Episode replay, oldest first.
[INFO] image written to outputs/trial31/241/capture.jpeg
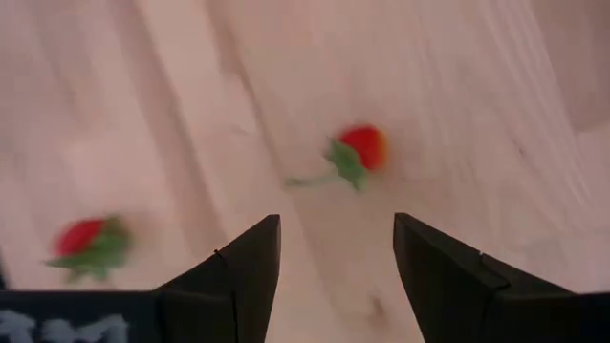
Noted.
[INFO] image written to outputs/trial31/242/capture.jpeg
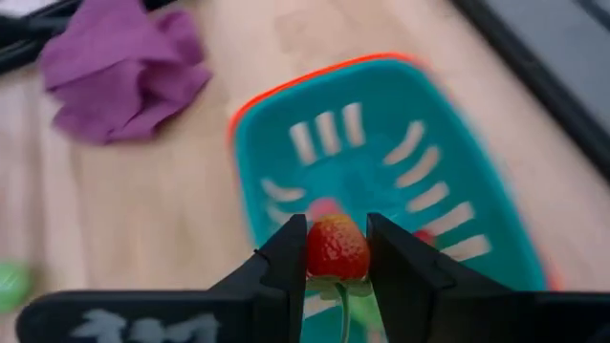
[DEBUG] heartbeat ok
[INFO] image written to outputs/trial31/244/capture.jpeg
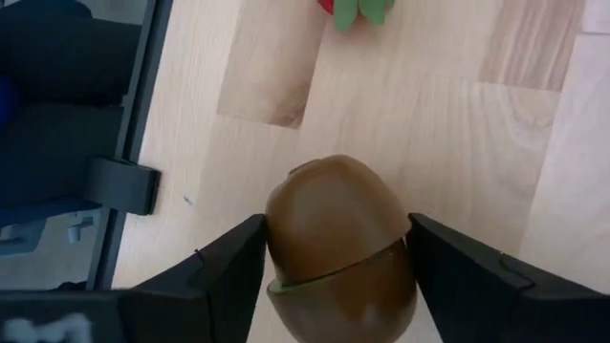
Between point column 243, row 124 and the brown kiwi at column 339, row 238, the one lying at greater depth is point column 243, row 124.
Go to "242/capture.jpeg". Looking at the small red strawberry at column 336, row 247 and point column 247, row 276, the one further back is the small red strawberry at column 336, row 247.
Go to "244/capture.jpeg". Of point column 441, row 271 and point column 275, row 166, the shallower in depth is point column 441, row 271.
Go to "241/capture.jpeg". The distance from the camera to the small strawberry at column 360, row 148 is 6 inches.
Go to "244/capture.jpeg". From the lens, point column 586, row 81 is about 4 inches away.
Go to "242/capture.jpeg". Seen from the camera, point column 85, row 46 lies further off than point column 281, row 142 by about 3 inches.
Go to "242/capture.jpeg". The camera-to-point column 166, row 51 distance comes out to 13 inches.
